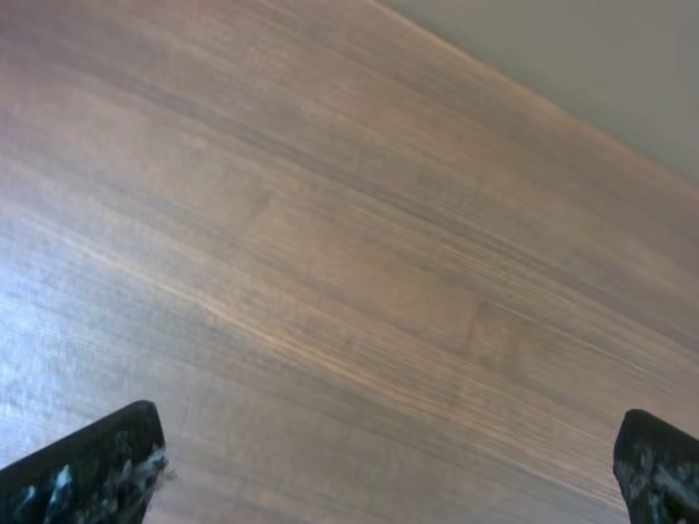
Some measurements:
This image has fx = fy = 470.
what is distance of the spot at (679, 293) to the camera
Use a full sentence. Looking through the camera, the spot at (679, 293) is about 15.9 inches away.
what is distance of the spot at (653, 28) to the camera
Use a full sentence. Looking through the camera, the spot at (653, 28) is about 16.4 inches away.
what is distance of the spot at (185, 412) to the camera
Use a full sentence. Looking through the camera, the spot at (185, 412) is about 9.6 inches away.
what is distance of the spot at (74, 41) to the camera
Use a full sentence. Looking through the camera, the spot at (74, 41) is about 13.4 inches away.
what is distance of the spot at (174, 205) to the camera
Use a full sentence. Looking through the camera, the spot at (174, 205) is about 11.8 inches away.
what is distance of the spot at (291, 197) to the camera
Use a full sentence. Looking through the camera, the spot at (291, 197) is about 13.0 inches away.
